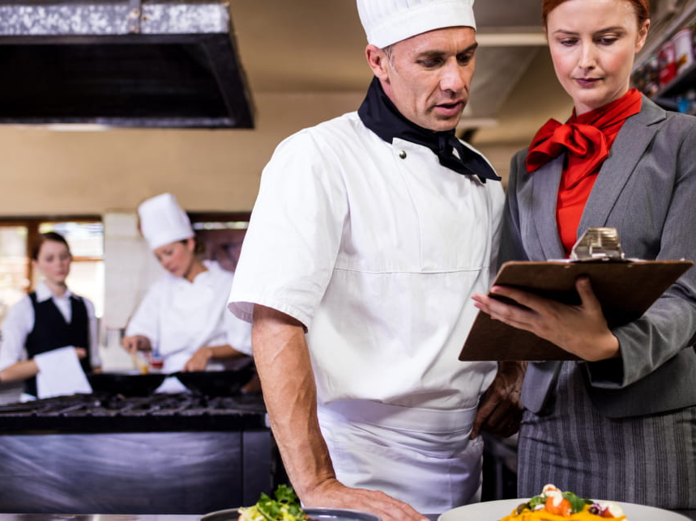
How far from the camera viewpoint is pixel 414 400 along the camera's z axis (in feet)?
4.09

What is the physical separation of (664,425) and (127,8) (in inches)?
68.9

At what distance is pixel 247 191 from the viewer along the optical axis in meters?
6.43

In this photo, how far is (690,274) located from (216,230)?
5.71m

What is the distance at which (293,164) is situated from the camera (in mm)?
1184

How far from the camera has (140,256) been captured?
6.25m

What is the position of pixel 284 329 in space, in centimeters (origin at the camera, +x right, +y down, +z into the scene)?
(-10, 11, 109)

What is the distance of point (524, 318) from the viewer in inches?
33.0

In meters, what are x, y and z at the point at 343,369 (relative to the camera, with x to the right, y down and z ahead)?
(-0.01, 0.19, 1.21)

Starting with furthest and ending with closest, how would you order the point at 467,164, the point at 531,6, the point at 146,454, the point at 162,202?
the point at 162,202 > the point at 531,6 > the point at 146,454 > the point at 467,164

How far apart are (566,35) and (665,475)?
0.69m

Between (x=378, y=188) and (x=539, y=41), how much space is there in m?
2.47

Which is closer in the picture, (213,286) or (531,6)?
(531,6)

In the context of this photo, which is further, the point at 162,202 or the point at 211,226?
the point at 211,226

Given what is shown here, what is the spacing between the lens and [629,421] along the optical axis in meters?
1.10

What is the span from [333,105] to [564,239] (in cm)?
554

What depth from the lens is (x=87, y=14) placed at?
6.63 ft

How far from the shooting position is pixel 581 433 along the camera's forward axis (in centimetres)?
114

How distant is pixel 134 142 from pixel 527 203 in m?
5.77

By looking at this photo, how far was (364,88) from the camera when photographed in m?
6.38

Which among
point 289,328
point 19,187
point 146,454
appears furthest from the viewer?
point 19,187

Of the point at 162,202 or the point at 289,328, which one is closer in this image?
the point at 289,328

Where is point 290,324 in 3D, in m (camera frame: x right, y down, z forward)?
(-0.09, 0.10, 1.10)
